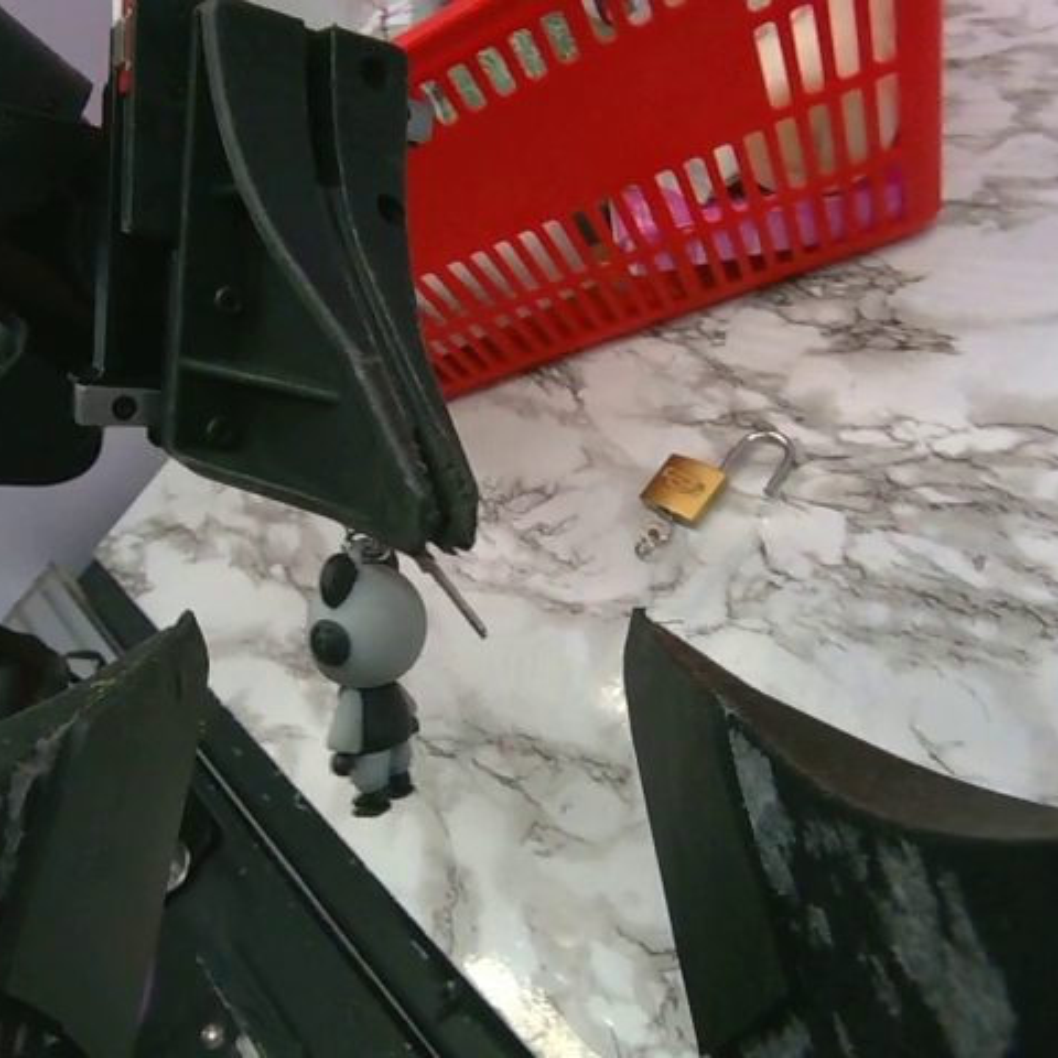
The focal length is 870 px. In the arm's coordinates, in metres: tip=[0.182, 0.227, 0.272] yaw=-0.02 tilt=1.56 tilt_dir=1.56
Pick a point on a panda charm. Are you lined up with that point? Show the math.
Panda charm: at (366, 662)
Going straight down, the gripper lands at: (784, 959)
Offset right in the image ≈ -0.021 m
Offset up in the image ≈ 0.013 m
Image right, in the arm's axes = (cos(yaw), sin(yaw)) = (cos(-0.02), sin(-0.02)) = (1.000, -0.020)
Image up, in the arm's axes = (-sin(yaw), cos(yaw)) = (0.020, 1.000)
Move = offset right × image right + offset up × image up = -0.021 × (1.000, -0.020) + 0.013 × (0.020, 1.000) = (-0.021, 0.013) m
Target = tip + move = (0.182, 0.227) + (-0.021, 0.013) = (0.161, 0.240) m
Distance to move = √((-0.021)² + 0.013²) = 0.025 m
Lined up (within 0.02 m)? 0.025 ≥ 0.02, so no
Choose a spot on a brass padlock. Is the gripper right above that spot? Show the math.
Brass padlock: at (691, 486)
Going straight down, the gripper lands at: (784, 959)
Offset right in the image ≈ 0.012 m (measured parallel to the ground, though from here the point appears left of the landing spot)
Offset up in the image ≈ 0.222 m
Image right, in the arm's axes = (cos(yaw), sin(yaw)) = (cos(-0.02), sin(-0.02)) = (1.000, -0.020)
Image up, in the arm's axes = (-sin(yaw), cos(yaw)) = (0.020, 1.000)
Move = offset right × image right + offset up × image up = 0.012 × (1.000, -0.020) + 0.222 × (0.020, 1.000) = (0.016, 0.222) m
Target = tip + move = (0.182, 0.227) + (0.016, 0.222) = (0.198, 0.449) m
Distance to move = √(0.016² + 0.222²) = 0.223 m
Lined up (within 0.02 m)? 0.223 ≥ 0.02, so no
